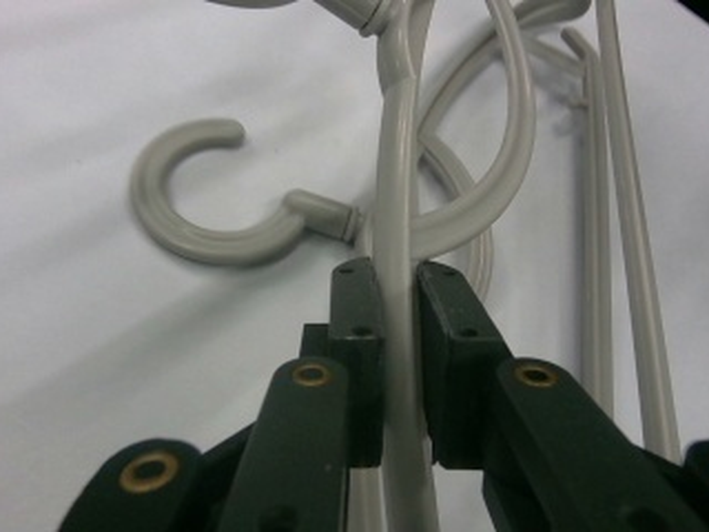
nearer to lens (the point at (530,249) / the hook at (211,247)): hook at (211,247)
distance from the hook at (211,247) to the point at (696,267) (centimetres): 24
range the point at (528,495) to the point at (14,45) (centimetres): 24
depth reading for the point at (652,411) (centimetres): 18
